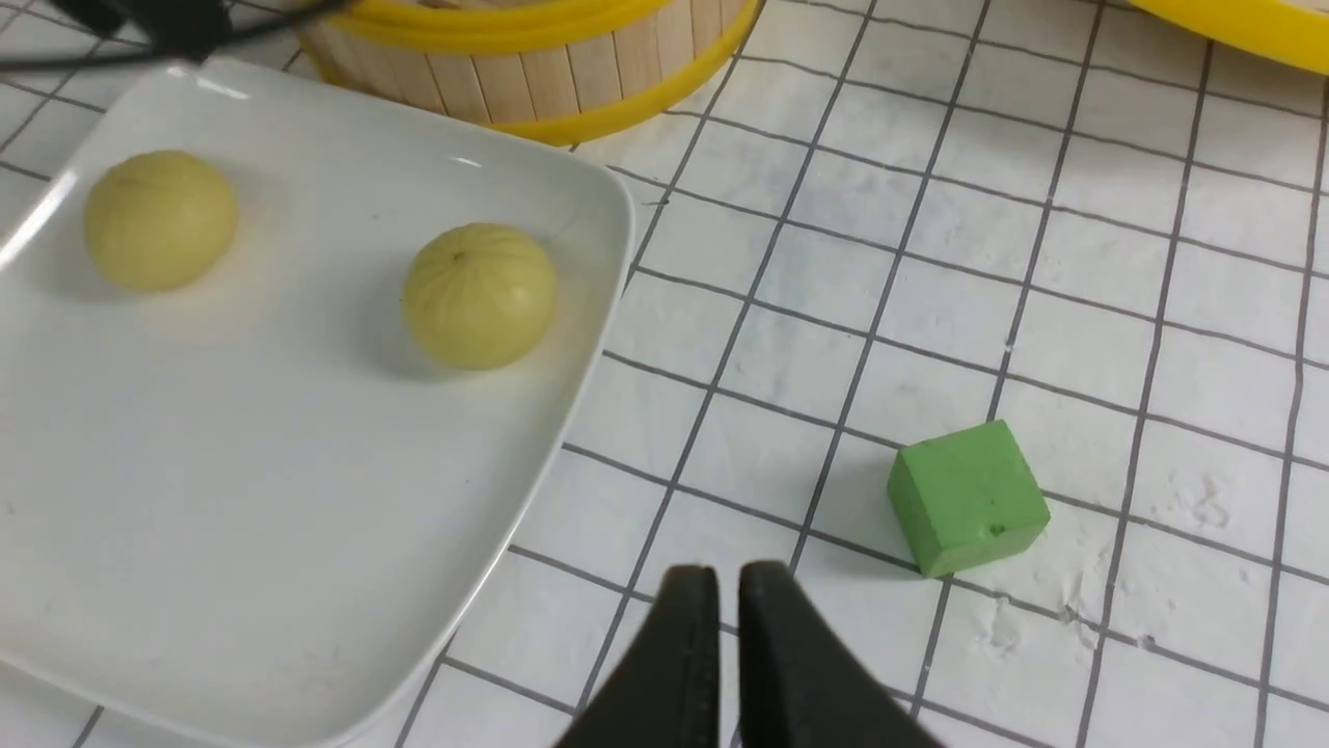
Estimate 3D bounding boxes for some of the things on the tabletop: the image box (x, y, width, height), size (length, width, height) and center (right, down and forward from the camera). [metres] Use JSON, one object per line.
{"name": "green cube", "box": [888, 421, 162, 157], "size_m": [0.037, 0.036, 0.036], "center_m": [0.093, 0.043, 0.294]}

